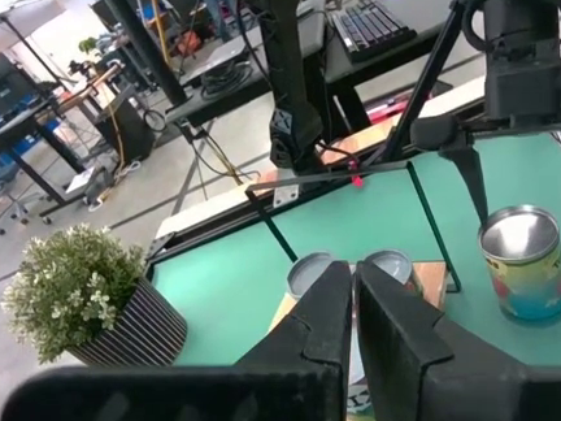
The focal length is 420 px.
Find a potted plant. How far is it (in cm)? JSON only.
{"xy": [86, 309], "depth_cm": 49.6}
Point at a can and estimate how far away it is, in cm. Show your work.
Location: (520, 241)
Edges: (514, 207), (533, 320)
Span in pixels = sqrt((533 - 514)^2 + (320 - 207)^2) = 115 px
Real span ≈ 10.9 cm
Distance = focal length * real span / span in pixels = 420 * 10.9 / 115 = 39.8 cm
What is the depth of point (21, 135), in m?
3.730
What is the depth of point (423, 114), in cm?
77.9
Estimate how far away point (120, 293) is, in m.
0.537
